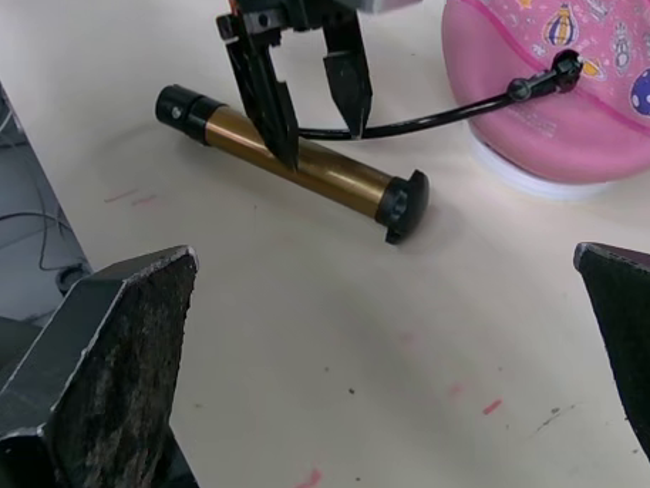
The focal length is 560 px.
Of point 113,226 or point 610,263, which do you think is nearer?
point 610,263

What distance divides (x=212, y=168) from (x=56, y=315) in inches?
11.81

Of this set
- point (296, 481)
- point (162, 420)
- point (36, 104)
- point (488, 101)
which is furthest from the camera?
point (36, 104)

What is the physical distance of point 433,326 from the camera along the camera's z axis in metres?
0.297

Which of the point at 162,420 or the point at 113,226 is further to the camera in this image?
the point at 113,226

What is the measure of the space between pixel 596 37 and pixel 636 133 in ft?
0.195

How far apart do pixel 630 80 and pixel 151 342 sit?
0.302 meters

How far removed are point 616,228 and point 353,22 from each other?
0.209 metres

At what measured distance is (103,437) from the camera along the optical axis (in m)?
0.066

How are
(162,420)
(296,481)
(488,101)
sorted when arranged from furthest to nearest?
(488,101), (296,481), (162,420)

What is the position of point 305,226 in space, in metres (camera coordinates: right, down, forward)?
(-0.012, -0.011, 0.334)

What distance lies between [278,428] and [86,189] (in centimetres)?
19.5

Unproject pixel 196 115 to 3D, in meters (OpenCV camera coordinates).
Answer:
(-0.082, -0.082, 0.353)

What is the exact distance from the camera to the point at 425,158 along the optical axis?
14.77 inches

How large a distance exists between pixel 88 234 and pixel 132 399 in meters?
0.278

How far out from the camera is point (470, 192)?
35.8cm

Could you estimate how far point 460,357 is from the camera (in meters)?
0.286

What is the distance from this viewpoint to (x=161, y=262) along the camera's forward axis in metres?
0.087

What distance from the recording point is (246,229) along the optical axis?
0.331 m

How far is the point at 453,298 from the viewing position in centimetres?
30.8

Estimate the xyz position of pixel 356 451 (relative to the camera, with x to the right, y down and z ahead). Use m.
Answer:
(0.014, 0.095, 0.256)

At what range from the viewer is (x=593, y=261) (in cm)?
9.8
